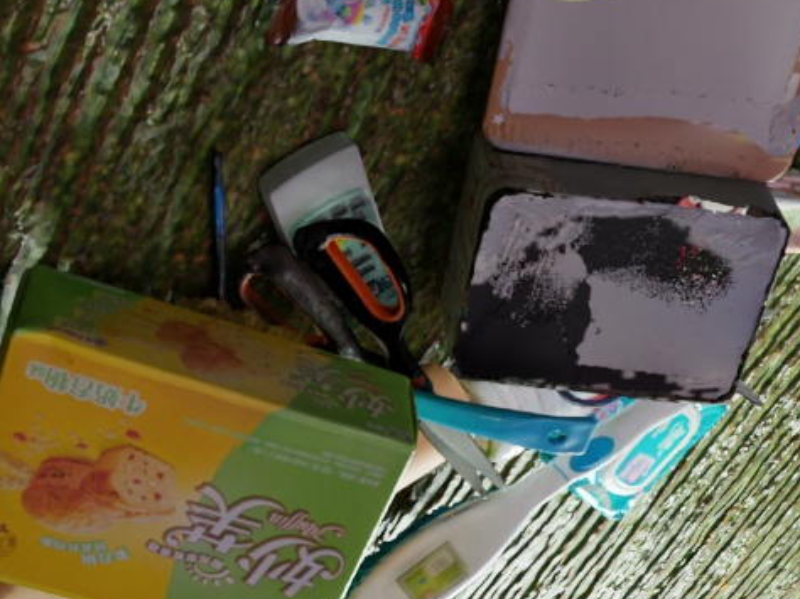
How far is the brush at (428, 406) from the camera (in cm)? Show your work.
Edge pixels: (182, 303), (587, 435)
Real size across the view ≈ 23.2 cm
Size in the image = sqrt((587 - 182)^2 + (435 - 303)^2) = 426 px
Focal length ≈ 1550 px
Depth = focal length * real size / size in the image = 1550 * 23.2 / 426 = 84.4 cm
